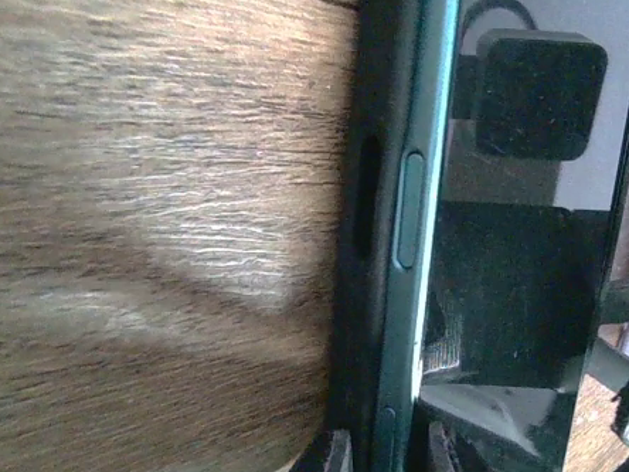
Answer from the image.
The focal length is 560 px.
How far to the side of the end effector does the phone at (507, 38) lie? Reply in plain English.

To be in line with the phone at (507, 38), the fingertips should slide 19mm to the right.

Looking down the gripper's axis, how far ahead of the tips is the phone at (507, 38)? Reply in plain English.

Looking down the gripper's axis, the fingertips are behind the phone at (507, 38) by 24mm.

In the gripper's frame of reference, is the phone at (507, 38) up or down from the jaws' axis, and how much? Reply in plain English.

Looking through the wrist camera, the vertical separation between the gripper's forward line and the phone at (507, 38) is 66mm up.

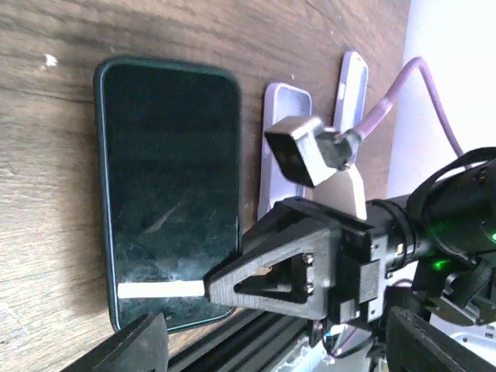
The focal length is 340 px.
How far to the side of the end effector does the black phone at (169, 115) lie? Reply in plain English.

To be in line with the black phone, the fingertips should slide 57mm to the left.

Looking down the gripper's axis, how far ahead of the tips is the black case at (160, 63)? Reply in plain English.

Looking down the gripper's axis, the fingertips are behind the black case by 117mm.

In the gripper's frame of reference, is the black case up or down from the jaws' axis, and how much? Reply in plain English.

Looking through the wrist camera, the vertical separation between the gripper's forward line and the black case is 67mm up.

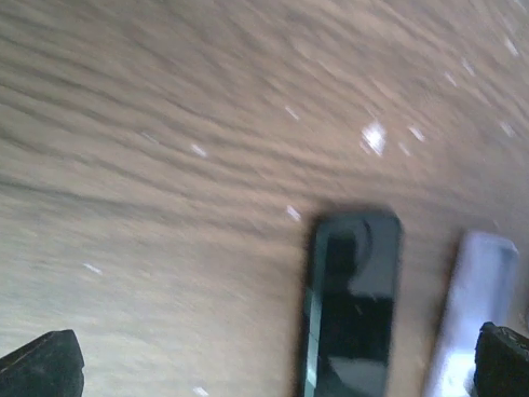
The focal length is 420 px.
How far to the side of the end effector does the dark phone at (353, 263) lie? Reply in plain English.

To be in line with the dark phone, the fingertips should slide 48mm to the right.

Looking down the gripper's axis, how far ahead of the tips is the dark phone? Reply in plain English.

Looking down the gripper's axis, the fingertips are behind the dark phone by 149mm.

